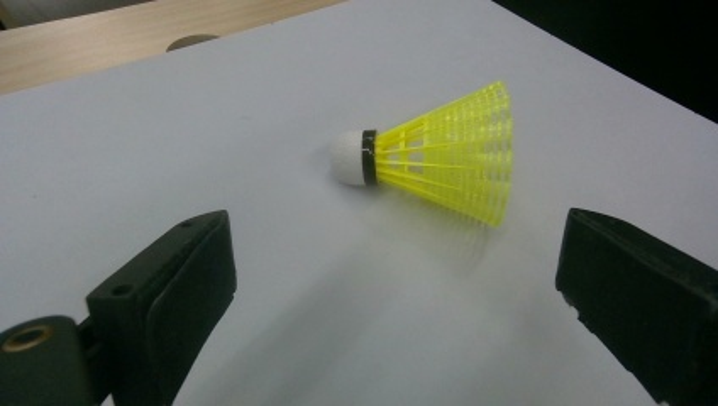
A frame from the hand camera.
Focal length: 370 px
distance the shuttlecock at (x=441, y=154) to point (x=17, y=271) (m): 0.173
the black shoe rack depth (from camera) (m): Not found.
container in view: No.
